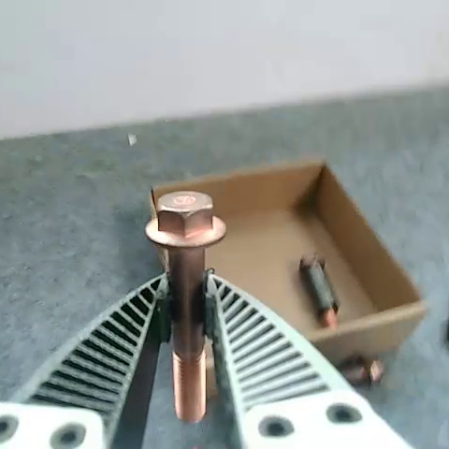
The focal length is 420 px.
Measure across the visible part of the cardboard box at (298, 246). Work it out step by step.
Actual size: about 17.9 cm
Endpoints: (225, 175), (399, 343)
Size in pixels = sqrt((399 - 225)^2 + (343 - 175)^2) = 242 px
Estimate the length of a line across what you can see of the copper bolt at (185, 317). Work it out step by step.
Actual size: about 7.0 cm
Endpoints: (185, 192), (185, 420)
Size in pixels = 420 - 192 = 228 px
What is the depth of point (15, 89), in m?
0.43
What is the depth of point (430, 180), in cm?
42.6
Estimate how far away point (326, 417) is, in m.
0.07
